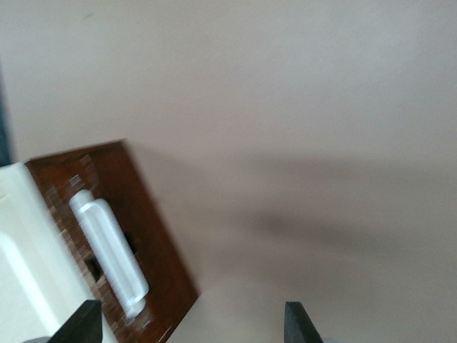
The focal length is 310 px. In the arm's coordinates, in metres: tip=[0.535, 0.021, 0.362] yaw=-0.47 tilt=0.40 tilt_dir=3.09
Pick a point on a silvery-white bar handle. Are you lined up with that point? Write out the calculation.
Silvery-white bar handle: at (109, 255)
Going straight down, the gripper lands at: (288, 154)
Gap right in the picture ≈ -0.237 m
Gap up in the picture ≈ -0.138 m
Picture right, in the arm's axes = (cos(yaw), sin(yaw)) = (cos(-0.47), sin(-0.47)) = (0.892, -0.453)
Picture up, in the arm's axes = (-sin(yaw), cos(yaw)) = (0.453, 0.892)
Move = gap right × picture right + gap up × picture up = -0.237 × (0.892, -0.453) + (-0.138) × (0.453, 0.892) = (-0.274, -0.016) m
Goal = tip + move = (0.535, 0.021) + (-0.274, -0.016) = (0.261, 0.005) m
Length of the move = √((-0.274)² + (-0.016)²) = 0.274 m
Lined up (within 0.02 m)? 0.274 ≥ 0.02, so no
